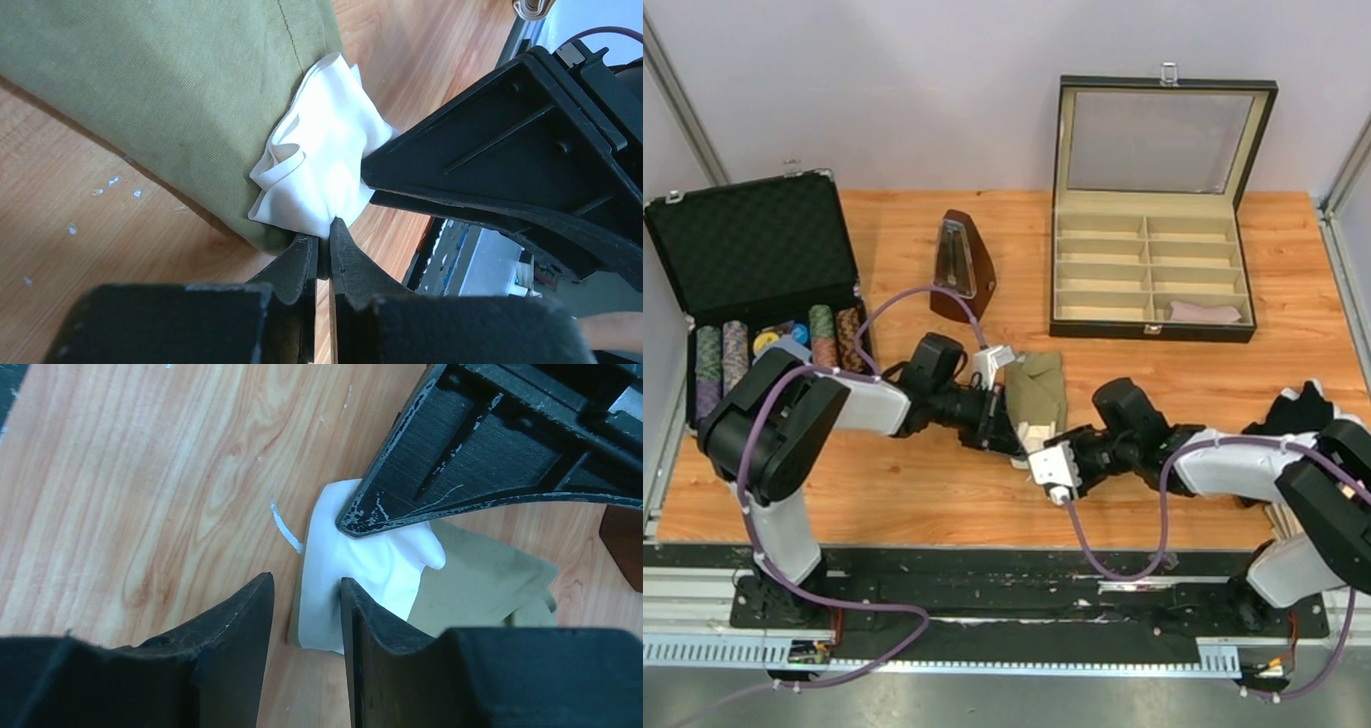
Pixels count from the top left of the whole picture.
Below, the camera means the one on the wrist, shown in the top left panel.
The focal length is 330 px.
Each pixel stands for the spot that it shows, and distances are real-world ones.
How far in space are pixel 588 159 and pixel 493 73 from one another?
4.7cm

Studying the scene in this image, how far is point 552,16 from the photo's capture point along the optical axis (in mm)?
563

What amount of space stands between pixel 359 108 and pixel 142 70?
0.278 ft

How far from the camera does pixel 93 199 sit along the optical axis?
0.088m

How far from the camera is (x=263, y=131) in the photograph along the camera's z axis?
0.414 ft

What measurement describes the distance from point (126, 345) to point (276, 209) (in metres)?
0.092

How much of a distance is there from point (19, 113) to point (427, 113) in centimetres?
22.4

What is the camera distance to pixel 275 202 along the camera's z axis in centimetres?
12.1

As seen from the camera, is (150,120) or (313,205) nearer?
(150,120)

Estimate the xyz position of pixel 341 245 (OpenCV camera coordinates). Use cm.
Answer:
(0.5, 1.9, 10.6)

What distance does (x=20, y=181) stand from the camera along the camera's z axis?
0.251 feet

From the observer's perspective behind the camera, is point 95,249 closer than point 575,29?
Yes

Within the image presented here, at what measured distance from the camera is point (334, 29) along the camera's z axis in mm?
148

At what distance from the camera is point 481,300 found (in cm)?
3.4

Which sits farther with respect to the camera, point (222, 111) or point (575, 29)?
point (575, 29)

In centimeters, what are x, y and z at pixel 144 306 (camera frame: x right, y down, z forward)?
(-1.8, 1.2, 3.3)

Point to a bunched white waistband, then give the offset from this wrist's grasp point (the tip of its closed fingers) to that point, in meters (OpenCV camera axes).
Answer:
(325,160), offset (0.001, -0.028, -0.013)

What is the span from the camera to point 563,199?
0.126m
